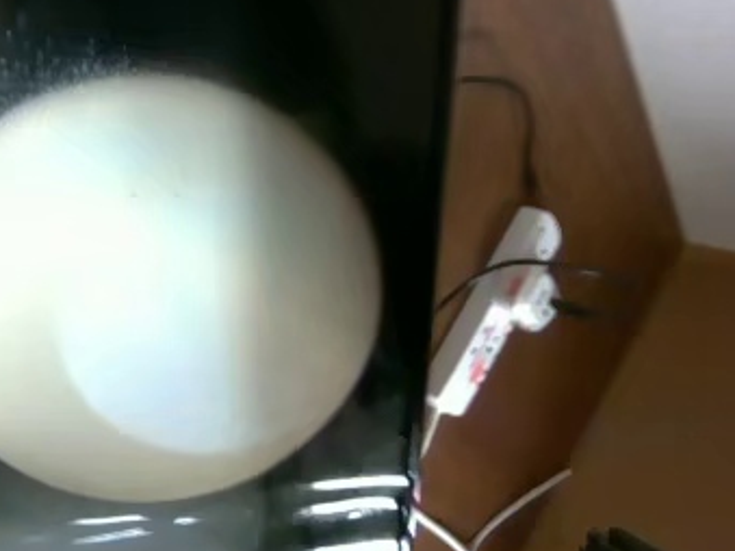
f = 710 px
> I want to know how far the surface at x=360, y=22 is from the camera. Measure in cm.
Maybe 7.7cm.
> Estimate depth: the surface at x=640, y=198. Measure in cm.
90.0cm from the camera.
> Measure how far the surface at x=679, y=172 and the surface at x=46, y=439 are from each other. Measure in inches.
Close to 37.5in.
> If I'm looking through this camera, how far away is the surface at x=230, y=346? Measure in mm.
Roughly 84mm.
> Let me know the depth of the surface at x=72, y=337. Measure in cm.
Estimated at 7.8cm.
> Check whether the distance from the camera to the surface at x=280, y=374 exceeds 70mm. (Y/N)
Y
